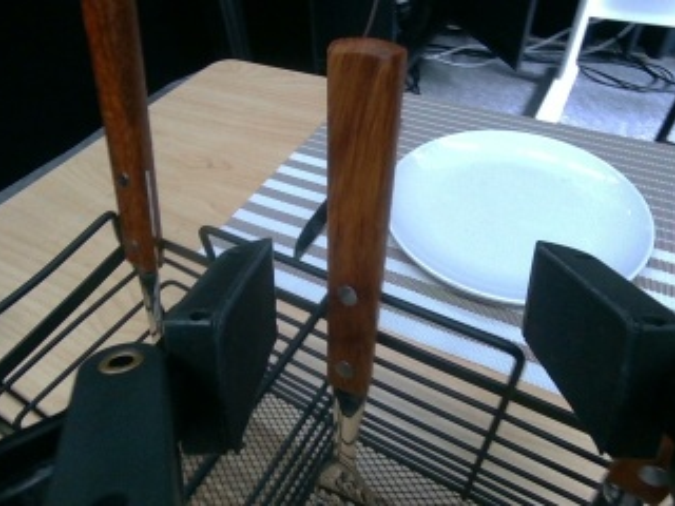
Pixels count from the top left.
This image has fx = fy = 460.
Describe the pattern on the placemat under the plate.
The placemat has stripes, some of them white and others grey-brown.

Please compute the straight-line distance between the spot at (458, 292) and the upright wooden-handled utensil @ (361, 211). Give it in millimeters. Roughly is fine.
about 226 millimetres

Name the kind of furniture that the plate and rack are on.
A light wooden table

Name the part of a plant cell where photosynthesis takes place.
The chloroplast

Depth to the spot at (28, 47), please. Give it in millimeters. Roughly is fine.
about 1079 millimetres

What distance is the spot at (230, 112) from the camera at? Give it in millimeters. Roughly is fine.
about 510 millimetres

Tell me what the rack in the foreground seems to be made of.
The rack seems to be made of dark metal wire.

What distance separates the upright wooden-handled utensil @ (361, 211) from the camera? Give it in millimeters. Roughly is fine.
about 109 millimetres

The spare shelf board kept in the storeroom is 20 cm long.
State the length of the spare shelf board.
20 cm

